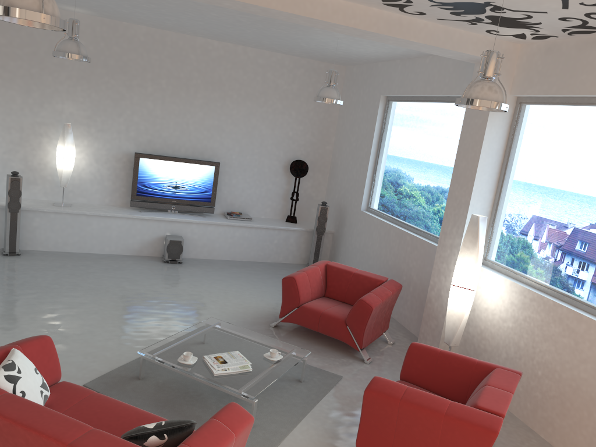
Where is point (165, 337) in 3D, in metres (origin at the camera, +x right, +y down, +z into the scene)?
(-1.40, 1.20, 5.43)

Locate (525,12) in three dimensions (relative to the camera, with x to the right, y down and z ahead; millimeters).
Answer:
(1775, -1648, 4031)

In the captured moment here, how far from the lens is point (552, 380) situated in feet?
14.9

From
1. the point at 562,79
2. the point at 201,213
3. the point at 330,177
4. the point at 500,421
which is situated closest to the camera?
the point at 500,421

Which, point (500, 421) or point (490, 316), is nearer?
point (500, 421)

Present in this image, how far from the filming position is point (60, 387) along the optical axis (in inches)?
140

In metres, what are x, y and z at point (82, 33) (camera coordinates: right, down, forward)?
(-3.22, -2.84, 7.71)

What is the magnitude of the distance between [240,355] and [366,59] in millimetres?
5221

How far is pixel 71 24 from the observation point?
213 inches

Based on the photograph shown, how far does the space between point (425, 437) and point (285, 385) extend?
1617mm

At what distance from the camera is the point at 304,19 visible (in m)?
4.58

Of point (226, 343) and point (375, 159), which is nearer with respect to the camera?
point (226, 343)

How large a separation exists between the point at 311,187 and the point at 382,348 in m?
4.12

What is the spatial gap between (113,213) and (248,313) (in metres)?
2.90

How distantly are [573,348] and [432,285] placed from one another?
180 centimetres

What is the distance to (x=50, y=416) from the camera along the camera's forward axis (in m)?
2.67

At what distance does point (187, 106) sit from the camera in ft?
27.7

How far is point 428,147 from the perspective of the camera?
682 cm

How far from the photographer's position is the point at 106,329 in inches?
214

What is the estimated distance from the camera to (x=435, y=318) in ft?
19.2

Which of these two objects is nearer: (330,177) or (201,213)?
(201,213)

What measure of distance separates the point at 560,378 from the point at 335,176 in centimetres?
548

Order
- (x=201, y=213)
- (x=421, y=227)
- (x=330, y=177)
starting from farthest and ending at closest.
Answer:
(x=330, y=177) > (x=201, y=213) > (x=421, y=227)
